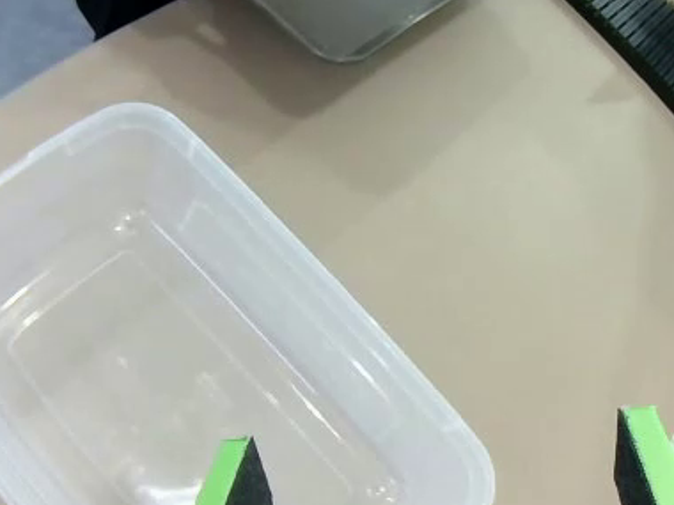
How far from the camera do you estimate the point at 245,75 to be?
53.0cm

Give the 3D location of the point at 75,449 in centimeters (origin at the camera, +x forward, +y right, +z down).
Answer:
(38.1, -17.1, 12.6)

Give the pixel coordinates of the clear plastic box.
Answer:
(144, 355)

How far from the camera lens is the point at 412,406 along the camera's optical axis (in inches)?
14.34

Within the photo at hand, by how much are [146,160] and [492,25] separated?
0.422 m

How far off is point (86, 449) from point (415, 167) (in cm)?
34.7

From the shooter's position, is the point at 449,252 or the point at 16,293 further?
the point at 449,252

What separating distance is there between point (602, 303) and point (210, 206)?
1.211 ft

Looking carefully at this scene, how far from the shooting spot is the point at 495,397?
1.601 ft

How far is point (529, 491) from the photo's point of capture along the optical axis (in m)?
0.465

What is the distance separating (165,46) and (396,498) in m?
0.405

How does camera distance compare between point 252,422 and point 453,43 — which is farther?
point 453,43

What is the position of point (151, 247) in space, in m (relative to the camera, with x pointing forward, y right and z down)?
(0.447, -0.132, -0.004)

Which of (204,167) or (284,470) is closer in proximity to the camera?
(204,167)

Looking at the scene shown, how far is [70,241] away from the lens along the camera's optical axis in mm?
428

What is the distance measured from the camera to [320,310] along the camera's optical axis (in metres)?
0.379

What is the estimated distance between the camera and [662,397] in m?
0.541

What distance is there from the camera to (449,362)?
48.7 centimetres
